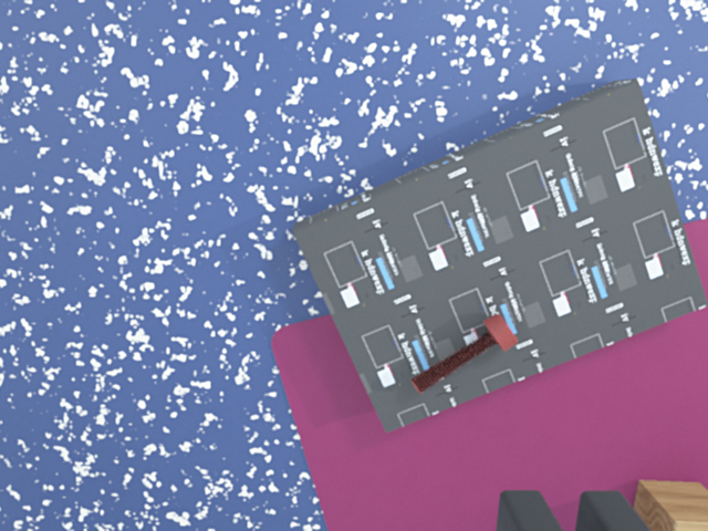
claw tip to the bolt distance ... 21.4 centimeters
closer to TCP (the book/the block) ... the book
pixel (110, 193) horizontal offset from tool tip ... 15.7 centimeters to the left
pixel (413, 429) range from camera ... 37.4 centimeters
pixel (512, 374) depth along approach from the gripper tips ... 21.5 centimeters
